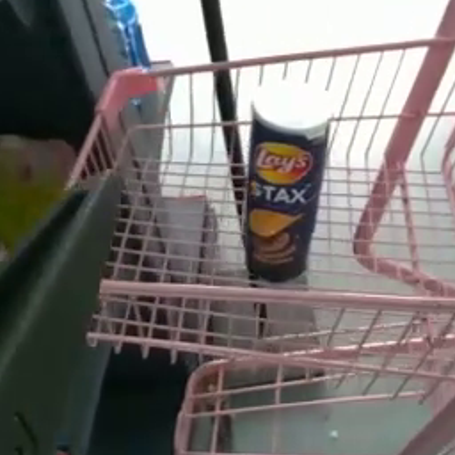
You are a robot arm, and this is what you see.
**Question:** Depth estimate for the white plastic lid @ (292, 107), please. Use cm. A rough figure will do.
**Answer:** 47 cm

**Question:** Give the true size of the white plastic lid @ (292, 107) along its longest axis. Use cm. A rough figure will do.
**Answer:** 6 cm

